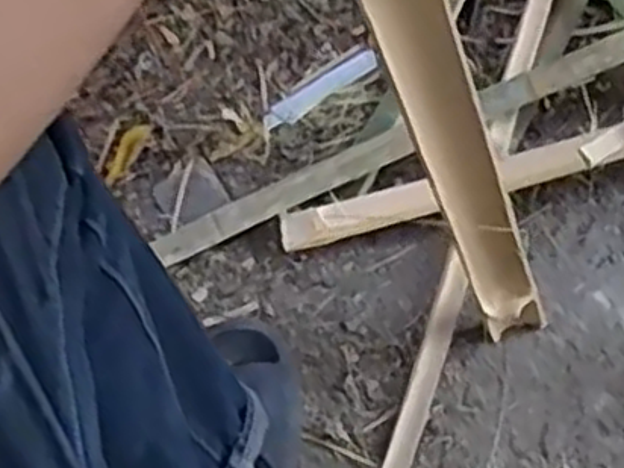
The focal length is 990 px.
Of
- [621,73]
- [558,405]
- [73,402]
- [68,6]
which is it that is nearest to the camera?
[68,6]

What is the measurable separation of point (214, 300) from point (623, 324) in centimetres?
39.7

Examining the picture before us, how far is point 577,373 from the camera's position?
2.900ft

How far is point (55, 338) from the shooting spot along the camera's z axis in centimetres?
52.0

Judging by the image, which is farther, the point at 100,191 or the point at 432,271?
the point at 432,271

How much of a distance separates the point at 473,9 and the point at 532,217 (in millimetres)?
237

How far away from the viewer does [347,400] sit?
0.915 metres

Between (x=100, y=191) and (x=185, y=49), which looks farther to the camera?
(x=185, y=49)

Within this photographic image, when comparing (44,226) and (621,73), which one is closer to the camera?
(44,226)

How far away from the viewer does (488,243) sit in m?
0.790

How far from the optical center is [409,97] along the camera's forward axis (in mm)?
673

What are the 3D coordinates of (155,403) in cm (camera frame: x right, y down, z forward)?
(-9.6, 10.7, 64.1)

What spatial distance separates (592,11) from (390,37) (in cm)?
49.0

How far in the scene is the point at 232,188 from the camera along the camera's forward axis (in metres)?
1.044

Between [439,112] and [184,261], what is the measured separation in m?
0.391

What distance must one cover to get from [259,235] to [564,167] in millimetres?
303

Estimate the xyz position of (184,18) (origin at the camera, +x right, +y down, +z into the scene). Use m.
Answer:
(-0.128, -0.223, 1.081)

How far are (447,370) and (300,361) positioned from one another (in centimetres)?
14.2

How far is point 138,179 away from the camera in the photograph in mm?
1059

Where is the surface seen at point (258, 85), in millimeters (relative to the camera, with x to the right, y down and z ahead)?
(-52, -154, 1065)

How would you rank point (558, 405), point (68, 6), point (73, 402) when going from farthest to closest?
point (558, 405)
point (73, 402)
point (68, 6)

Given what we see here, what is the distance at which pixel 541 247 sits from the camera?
94.8 centimetres

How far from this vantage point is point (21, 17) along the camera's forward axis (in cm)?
43.7
